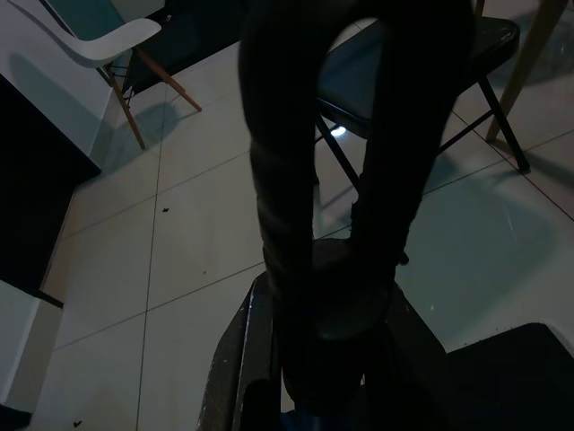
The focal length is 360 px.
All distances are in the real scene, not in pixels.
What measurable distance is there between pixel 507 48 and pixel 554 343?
557 mm

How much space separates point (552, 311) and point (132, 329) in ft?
3.473

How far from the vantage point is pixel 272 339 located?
0.239ft

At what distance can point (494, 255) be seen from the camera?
821mm

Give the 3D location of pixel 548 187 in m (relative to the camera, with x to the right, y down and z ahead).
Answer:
(0.622, -0.058, 0.866)

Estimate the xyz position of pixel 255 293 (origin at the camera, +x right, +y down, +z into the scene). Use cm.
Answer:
(-0.7, 1.9, 8.5)

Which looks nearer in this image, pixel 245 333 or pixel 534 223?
pixel 245 333

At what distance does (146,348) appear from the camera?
101.4 centimetres

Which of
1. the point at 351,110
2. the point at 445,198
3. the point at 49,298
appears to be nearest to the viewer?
the point at 351,110

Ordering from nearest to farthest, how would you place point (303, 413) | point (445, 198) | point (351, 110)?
point (303, 413) → point (351, 110) → point (445, 198)

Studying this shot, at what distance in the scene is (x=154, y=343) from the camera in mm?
1014

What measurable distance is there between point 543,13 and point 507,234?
1.516 feet

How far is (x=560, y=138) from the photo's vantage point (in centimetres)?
93.1

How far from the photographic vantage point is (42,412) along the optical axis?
1.011 metres

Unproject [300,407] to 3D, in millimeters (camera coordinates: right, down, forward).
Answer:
(3, 48, 89)

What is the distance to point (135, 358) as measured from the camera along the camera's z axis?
39.59 inches

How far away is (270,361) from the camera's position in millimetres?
68

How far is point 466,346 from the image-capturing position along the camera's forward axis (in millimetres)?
739

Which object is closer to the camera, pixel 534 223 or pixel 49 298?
pixel 534 223

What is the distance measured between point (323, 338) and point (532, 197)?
98.7 cm

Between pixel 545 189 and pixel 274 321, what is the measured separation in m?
1.006

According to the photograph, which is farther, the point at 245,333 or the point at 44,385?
the point at 44,385
